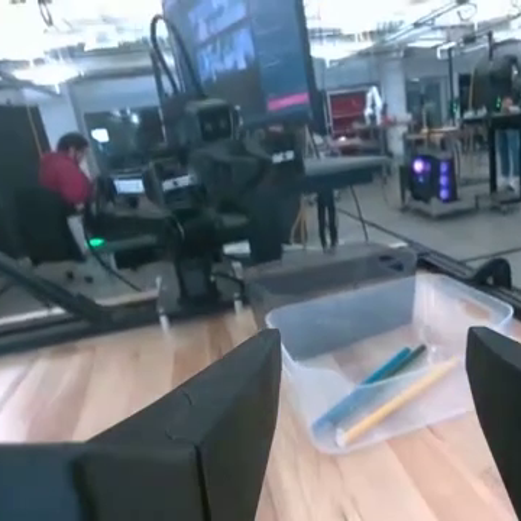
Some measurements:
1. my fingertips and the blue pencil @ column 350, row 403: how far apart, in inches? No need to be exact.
~10 inches
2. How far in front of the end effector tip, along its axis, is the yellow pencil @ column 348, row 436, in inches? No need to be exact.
~8 inches
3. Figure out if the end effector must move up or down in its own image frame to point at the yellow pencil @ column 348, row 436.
down
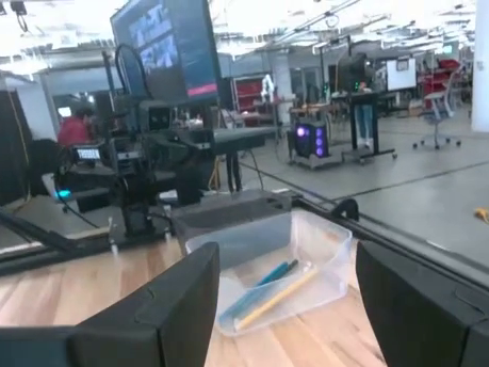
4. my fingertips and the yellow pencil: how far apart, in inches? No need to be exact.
~12 inches
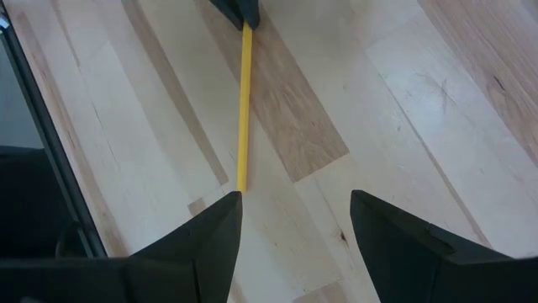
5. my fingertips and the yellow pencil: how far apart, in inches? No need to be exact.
~6 inches
